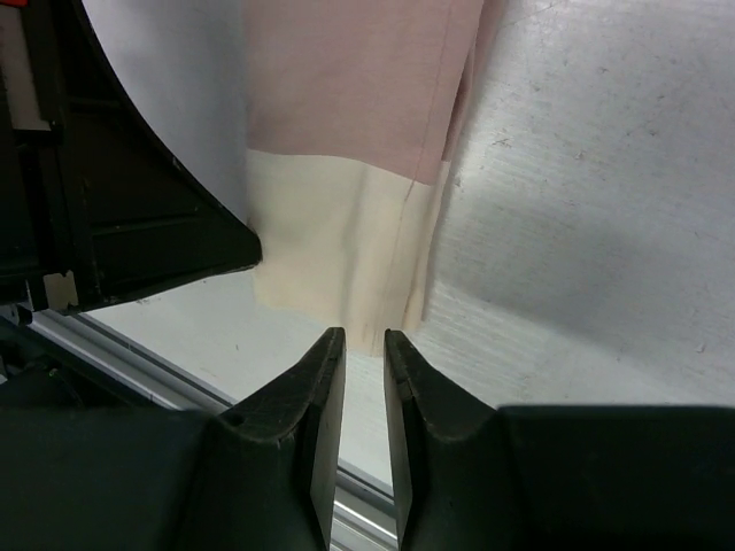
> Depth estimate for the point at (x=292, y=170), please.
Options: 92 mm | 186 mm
186 mm
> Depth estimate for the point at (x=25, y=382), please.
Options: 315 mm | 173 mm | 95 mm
315 mm
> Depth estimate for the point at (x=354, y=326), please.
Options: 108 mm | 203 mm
203 mm
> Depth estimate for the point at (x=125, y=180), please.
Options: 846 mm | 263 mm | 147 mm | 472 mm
147 mm
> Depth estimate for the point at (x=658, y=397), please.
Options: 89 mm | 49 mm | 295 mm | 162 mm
162 mm
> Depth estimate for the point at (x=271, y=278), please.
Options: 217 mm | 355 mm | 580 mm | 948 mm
217 mm
